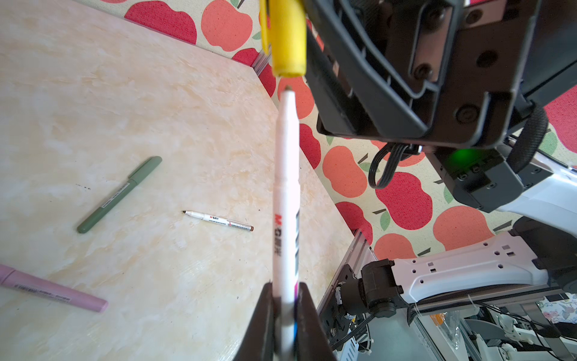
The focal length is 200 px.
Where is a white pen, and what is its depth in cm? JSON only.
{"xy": [197, 214], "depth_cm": 33.1}
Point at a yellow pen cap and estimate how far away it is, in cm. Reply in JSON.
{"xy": [287, 34], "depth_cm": 6.2}
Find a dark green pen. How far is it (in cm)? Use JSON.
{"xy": [147, 167], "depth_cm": 30.9}
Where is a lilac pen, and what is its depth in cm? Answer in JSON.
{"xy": [65, 295], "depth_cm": 19.4}
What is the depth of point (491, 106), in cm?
8.9
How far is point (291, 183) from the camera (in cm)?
7.0
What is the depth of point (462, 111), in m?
0.088
